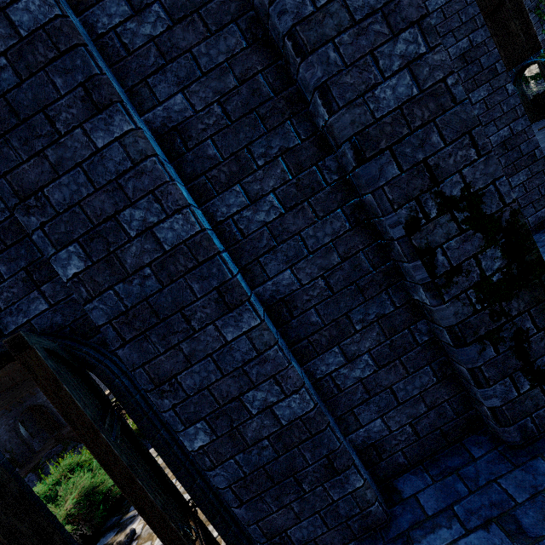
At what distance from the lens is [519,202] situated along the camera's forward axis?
4.66m

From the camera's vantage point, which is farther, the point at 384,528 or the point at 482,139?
the point at 384,528

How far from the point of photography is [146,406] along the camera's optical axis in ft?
7.44

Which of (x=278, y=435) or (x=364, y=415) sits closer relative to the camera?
(x=278, y=435)

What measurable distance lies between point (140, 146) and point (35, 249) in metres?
1.27

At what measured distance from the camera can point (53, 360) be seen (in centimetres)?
181

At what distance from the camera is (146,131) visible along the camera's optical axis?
6.12 feet

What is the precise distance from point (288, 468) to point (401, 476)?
3.70ft

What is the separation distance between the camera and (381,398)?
2.30 m

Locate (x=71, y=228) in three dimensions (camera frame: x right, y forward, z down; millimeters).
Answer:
(-1298, 1764, -284)

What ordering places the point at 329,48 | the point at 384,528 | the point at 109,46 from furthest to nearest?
the point at 384,528 → the point at 109,46 → the point at 329,48

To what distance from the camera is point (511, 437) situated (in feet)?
6.82

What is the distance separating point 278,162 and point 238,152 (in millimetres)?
298

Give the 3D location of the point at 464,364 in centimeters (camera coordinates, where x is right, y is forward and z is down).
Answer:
(142, 202, 68)

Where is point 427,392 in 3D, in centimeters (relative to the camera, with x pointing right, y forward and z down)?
(131, 231, 101)

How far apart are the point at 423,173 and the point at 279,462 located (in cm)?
228

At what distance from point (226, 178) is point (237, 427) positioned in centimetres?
183

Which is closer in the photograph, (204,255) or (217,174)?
(204,255)

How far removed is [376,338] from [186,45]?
8.56 feet

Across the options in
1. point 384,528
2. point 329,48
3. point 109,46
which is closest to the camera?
point 329,48

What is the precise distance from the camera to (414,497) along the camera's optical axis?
2.20 m

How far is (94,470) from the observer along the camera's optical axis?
16.0 ft

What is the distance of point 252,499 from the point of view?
205cm
